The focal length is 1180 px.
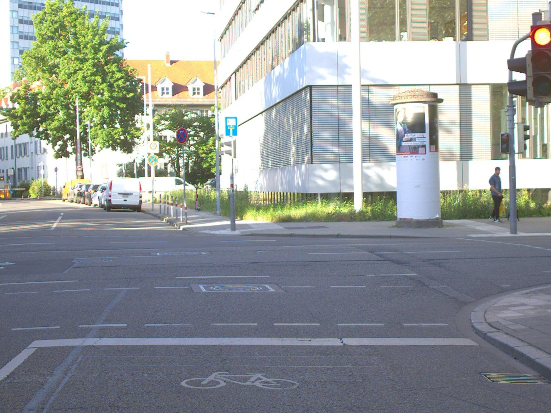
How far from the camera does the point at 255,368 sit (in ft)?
32.6

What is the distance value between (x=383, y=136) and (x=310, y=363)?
123ft

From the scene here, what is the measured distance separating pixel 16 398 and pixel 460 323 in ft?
19.8

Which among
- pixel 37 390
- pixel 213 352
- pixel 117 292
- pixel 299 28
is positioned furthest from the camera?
pixel 299 28

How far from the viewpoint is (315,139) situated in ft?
159

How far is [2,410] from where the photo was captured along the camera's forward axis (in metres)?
8.08

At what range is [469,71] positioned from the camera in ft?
156

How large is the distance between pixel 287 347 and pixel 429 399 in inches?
108

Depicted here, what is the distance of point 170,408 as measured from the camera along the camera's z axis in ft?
26.4

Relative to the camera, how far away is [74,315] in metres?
13.7

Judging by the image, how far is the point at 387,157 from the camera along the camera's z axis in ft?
155

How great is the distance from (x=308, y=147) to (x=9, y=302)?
35607 millimetres

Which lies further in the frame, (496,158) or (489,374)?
(496,158)

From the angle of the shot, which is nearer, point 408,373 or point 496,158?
point 408,373

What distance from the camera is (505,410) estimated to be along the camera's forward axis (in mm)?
8312

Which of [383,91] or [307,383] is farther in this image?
[383,91]

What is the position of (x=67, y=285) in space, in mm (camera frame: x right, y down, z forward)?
(-3111, 1178, 17645)

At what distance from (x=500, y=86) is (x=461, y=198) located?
843 centimetres

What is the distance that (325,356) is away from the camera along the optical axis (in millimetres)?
10701

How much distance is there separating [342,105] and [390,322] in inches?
1352

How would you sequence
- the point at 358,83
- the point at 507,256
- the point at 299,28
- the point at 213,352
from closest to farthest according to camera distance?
the point at 213,352 < the point at 507,256 < the point at 358,83 < the point at 299,28

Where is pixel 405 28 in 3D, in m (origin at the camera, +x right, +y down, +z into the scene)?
(5.72, -7.80, 51.95)

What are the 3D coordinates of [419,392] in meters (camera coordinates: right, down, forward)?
(1.08, 1.39, 8.85)
